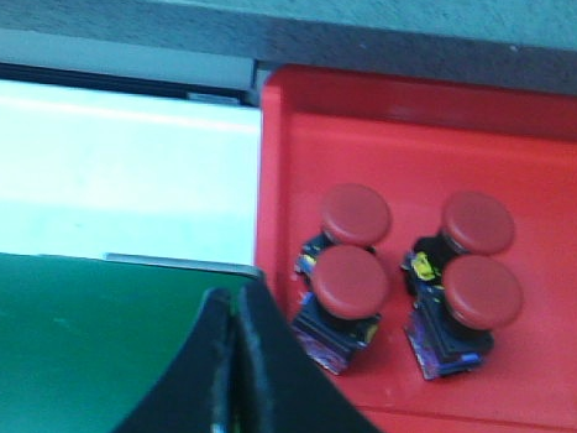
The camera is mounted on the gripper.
| the red tray at (551, 392) to the red button at (351, 285) straight line | 6 in |
| farther from lens, the red button at (351, 285) or the red tray | The red tray |
